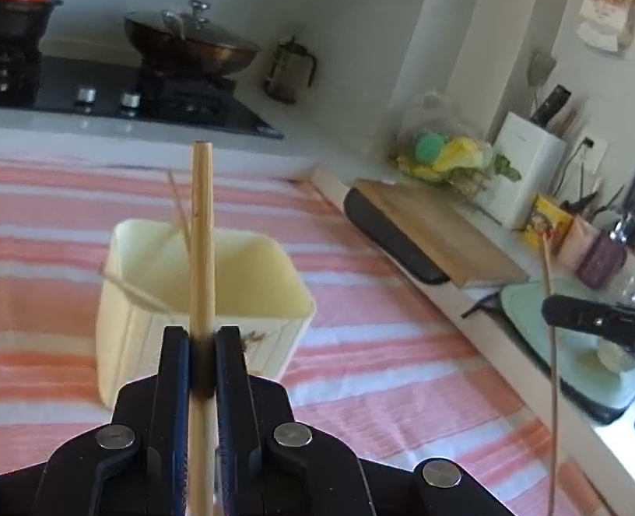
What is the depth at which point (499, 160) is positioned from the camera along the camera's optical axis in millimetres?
1090

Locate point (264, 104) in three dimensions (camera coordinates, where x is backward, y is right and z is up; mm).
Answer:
(-1238, -132, 409)

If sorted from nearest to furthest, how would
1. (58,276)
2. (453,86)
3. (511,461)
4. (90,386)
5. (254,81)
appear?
(90,386), (58,276), (511,461), (453,86), (254,81)

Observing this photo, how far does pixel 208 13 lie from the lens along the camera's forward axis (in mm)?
1207

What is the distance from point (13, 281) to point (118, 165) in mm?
353

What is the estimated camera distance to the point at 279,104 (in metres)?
1.317

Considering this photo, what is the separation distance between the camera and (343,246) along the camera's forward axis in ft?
2.648

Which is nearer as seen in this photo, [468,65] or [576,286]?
[576,286]

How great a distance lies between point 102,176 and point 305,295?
45.5cm

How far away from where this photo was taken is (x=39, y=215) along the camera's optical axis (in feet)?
1.780

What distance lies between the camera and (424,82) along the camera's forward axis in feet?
3.720

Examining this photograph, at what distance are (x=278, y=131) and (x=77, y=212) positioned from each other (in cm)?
54.1

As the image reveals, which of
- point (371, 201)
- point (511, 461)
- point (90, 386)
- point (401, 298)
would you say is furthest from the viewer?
point (371, 201)

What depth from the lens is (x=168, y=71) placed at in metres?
0.945

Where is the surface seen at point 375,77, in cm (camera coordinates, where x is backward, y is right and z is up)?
(-113.7, 15.9, 44.0)

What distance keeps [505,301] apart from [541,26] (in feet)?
2.472

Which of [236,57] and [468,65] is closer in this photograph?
[236,57]

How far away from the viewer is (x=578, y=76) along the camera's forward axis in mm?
1040

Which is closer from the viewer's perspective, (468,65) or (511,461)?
(511,461)

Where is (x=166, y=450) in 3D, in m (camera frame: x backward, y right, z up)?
(-0.073, -0.024, -0.033)

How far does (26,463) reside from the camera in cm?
28.9

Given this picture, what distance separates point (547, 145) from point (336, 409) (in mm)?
845

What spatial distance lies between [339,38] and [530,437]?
1082 mm
